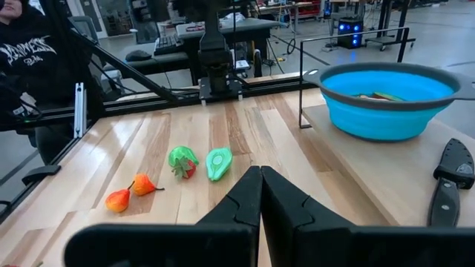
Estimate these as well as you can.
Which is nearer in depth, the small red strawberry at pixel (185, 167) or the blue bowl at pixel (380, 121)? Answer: the blue bowl
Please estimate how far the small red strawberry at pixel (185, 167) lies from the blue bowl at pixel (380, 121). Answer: 30.2 cm
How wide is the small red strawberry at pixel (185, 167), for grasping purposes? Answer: 3.2 cm
